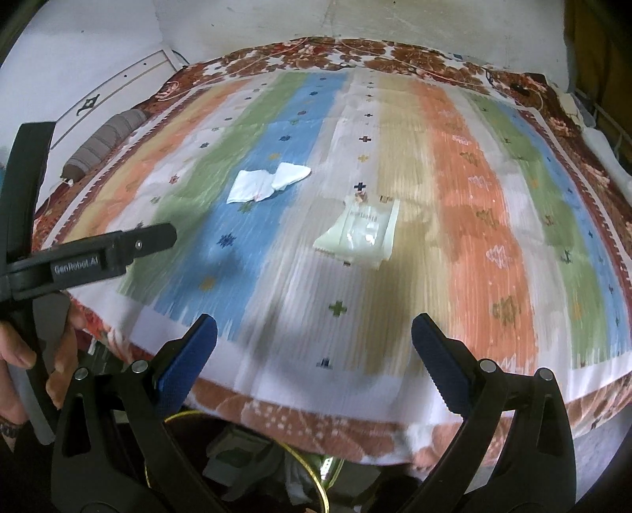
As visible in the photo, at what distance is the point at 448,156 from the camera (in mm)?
340

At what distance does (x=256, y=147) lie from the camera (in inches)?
15.75

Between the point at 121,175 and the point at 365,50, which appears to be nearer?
the point at 121,175

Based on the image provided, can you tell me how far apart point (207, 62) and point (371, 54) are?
0.85 m

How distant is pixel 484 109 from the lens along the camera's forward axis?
1.543ft

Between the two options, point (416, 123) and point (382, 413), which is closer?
point (382, 413)

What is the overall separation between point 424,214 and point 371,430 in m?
0.24

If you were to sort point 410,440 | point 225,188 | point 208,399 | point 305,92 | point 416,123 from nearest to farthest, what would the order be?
point 410,440
point 208,399
point 225,188
point 416,123
point 305,92

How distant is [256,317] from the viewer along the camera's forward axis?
0.22m

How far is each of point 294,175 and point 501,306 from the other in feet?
1.01

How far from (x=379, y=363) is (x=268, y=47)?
1250mm

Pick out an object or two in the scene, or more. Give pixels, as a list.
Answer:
- rolled bolster (107,138)

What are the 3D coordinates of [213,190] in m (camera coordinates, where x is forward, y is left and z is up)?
(0.343, 0.154, 0.091)

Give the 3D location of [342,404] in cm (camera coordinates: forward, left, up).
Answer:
(16.7, -2.3, -12.5)

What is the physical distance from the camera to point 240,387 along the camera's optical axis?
18.2cm

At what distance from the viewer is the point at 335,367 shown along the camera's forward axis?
18.4 centimetres

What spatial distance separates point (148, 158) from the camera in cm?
45.8

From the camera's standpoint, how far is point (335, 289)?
0.23 m
